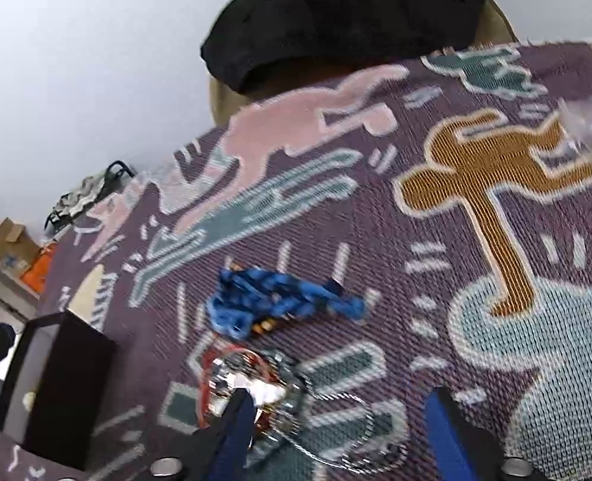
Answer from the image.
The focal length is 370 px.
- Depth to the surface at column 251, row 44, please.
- 0.510 m
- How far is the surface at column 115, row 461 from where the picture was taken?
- 0.202 m
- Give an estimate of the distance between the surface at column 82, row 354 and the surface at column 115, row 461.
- 0.089 m
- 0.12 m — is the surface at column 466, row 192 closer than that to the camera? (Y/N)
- N
